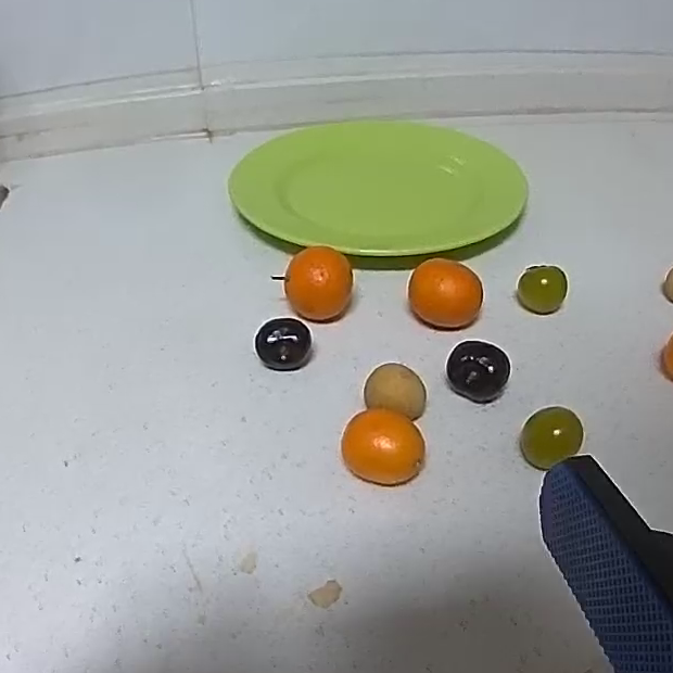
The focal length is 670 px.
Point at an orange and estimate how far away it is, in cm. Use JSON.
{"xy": [379, 446], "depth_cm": 25.9}
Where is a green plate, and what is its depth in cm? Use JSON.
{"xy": [355, 187], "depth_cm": 50.0}
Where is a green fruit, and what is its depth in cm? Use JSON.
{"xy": [554, 432], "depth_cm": 25.6}
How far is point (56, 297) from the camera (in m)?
0.409
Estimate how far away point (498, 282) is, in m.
0.390
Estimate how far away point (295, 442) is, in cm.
29.6
